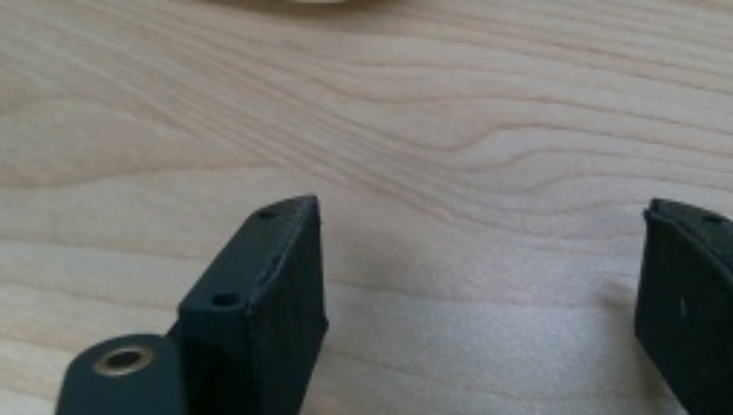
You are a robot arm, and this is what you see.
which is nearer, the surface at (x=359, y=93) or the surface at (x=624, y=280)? surface at (x=624, y=280)
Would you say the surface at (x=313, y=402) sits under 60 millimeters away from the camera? No
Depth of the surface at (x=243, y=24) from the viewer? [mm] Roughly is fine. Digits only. 152
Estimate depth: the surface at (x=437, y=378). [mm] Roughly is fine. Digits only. 105
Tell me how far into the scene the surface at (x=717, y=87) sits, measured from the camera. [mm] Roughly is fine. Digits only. 126
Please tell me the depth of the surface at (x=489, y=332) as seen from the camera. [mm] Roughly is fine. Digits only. 108
